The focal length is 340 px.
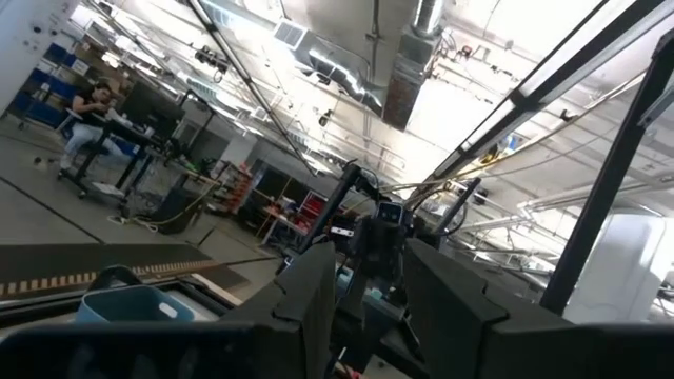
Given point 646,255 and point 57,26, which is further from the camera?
point 57,26

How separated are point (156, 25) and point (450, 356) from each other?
18.853 ft

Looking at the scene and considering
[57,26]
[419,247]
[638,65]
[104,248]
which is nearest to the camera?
[419,247]

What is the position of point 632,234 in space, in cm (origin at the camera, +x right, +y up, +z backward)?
(241.6, -34.5, -278.7)

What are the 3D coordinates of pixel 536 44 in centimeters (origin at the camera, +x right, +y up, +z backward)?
(137.0, 103.1, -235.4)

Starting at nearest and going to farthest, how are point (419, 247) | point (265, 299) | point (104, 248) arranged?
point (265, 299)
point (419, 247)
point (104, 248)

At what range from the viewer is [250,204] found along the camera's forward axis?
17.165 feet

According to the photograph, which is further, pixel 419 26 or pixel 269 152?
pixel 269 152

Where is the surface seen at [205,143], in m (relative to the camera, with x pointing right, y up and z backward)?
(-1.955, 0.713, -4.958)

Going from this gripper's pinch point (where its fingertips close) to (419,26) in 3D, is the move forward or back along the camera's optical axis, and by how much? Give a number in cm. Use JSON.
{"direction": "forward", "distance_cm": 227.6}

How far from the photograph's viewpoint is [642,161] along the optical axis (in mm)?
2606

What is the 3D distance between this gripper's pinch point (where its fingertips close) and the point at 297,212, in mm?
5077

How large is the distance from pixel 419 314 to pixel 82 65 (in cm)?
567.7

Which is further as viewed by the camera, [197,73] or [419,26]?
[197,73]

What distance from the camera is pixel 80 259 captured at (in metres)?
2.19

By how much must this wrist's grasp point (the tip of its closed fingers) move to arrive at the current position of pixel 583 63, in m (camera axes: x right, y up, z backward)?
(1.389, 0.759, -1.825)

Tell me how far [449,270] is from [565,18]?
2.66m

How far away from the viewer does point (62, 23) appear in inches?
167.33

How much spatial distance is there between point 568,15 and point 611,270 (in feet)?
6.73

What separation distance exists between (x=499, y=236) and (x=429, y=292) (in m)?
5.19

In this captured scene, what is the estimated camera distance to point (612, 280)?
276.3 centimetres

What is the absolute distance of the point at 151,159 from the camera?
4355 millimetres

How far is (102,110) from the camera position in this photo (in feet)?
12.89

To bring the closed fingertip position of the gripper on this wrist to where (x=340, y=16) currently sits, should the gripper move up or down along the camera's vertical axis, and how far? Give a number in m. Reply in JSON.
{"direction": "up", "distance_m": 1.639}

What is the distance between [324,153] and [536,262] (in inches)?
132.29

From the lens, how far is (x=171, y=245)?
3185 mm

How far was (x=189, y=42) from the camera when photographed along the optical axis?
15.540ft
